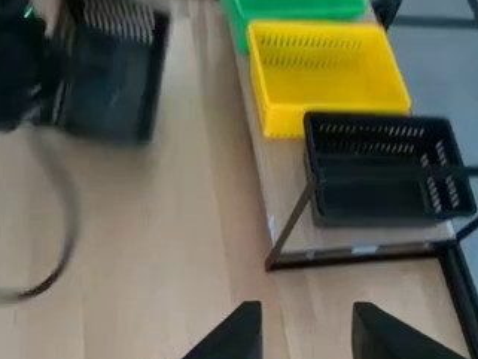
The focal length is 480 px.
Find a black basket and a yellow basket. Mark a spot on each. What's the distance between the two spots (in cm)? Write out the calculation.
Black basket: at (356, 142), depth ≈ 50.8 cm
Yellow basket: at (323, 64), depth ≈ 55.7 cm
Gap across the image ≈ 10.3 cm
Depth gap = 55.7 − 50.8 = 4.9 cm
Distance = √(gap across the image² + depth gap²) = √(10.3² + 4.9²) = 11.4 cm
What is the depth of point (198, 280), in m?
0.485
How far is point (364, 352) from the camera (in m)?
0.094
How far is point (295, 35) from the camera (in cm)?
51.7
